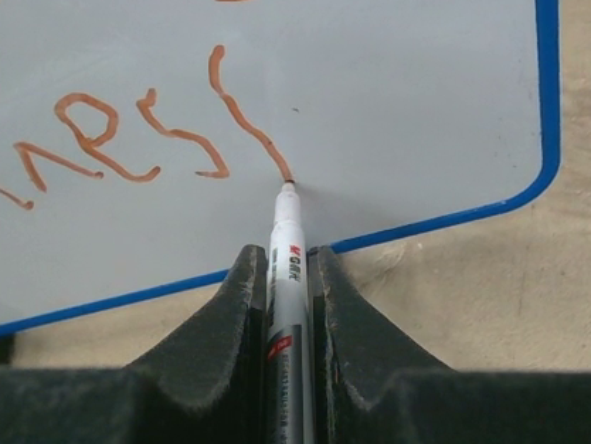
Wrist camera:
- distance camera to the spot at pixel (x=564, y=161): 9.6 inches
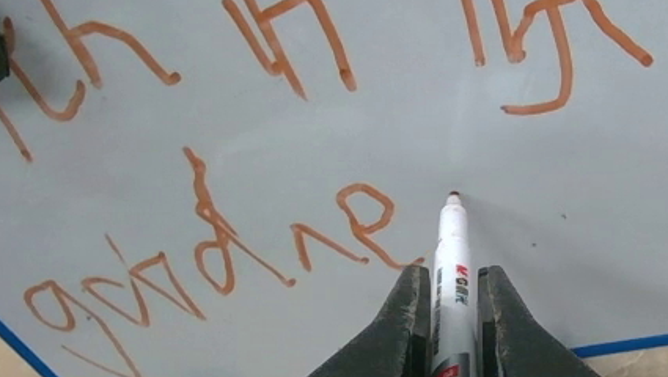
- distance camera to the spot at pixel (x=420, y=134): 7.8 inches
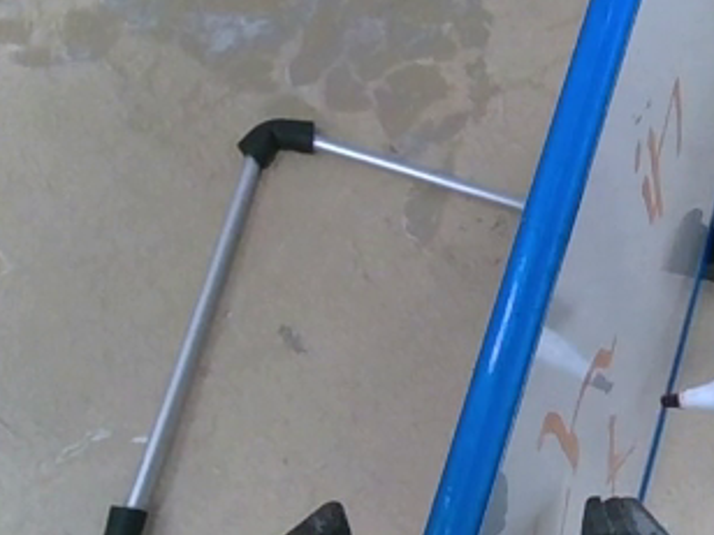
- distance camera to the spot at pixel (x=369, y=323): 13.0 inches
